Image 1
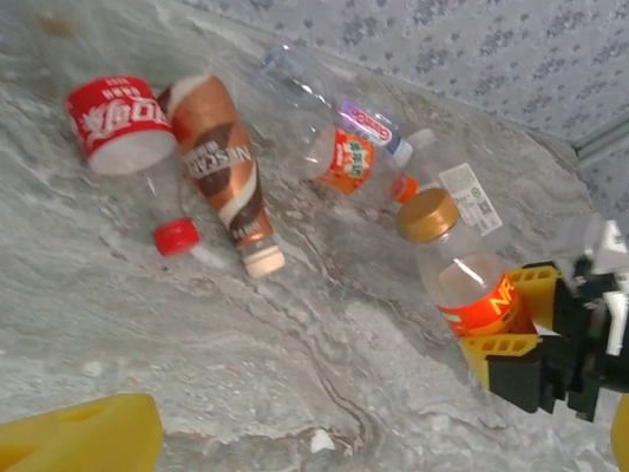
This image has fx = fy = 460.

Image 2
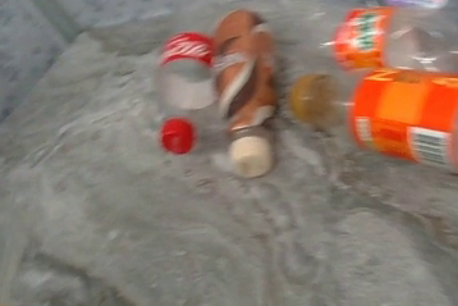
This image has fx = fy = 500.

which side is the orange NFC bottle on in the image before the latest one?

right

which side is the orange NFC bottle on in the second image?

right

